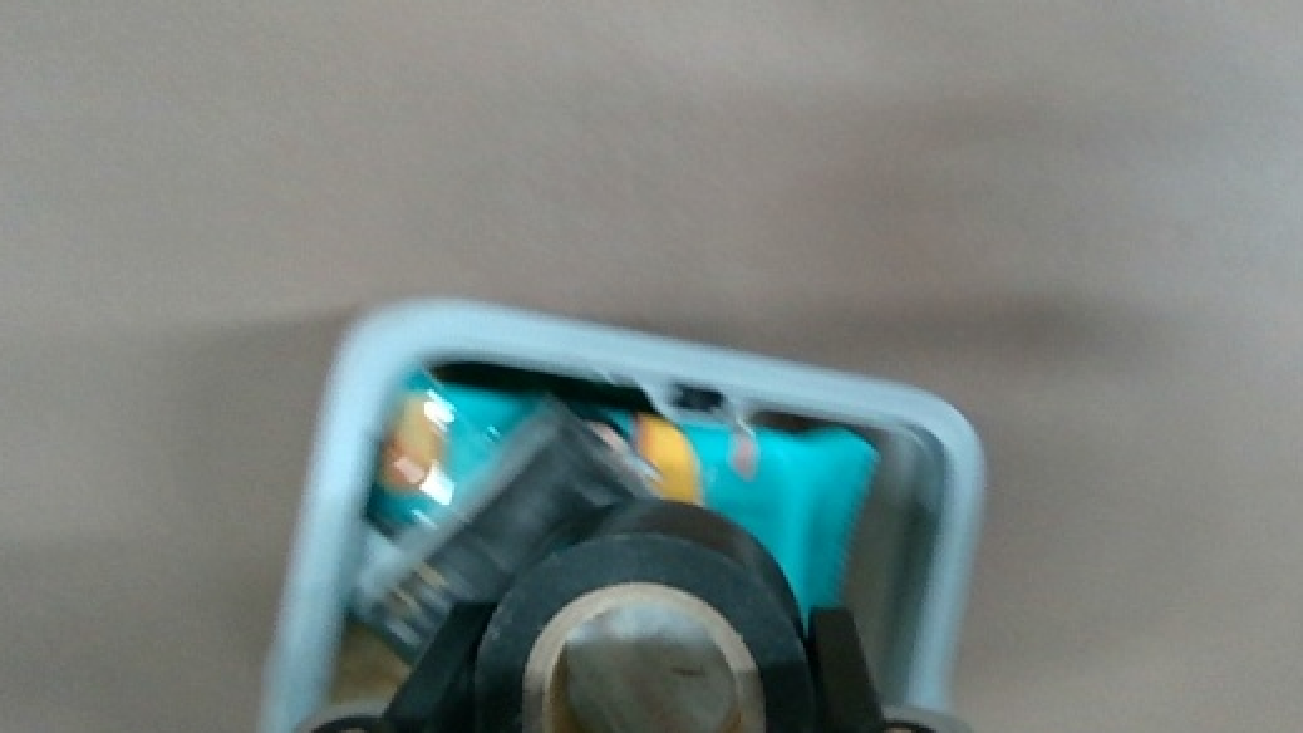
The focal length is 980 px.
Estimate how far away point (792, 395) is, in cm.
22.8
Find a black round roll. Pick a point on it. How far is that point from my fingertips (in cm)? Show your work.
Where the fingertips would meet: at (649, 700), depth ≈ 16.4 cm
Black round roll: at (643, 696), depth ≈ 14.9 cm
Forward = object depth - fingertip depth = 14.9 - 16.4 = -1.5 cm
Right of the fingertips ≈ 0.0 cm
Down from the fingertips ≈ -0.6 cm
Distance = √(forward² + right² + down²) = √((-1.5)² + 0.0² + (-0.6)²) = 1.6 cm
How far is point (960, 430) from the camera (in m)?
0.252
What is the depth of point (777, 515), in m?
0.211
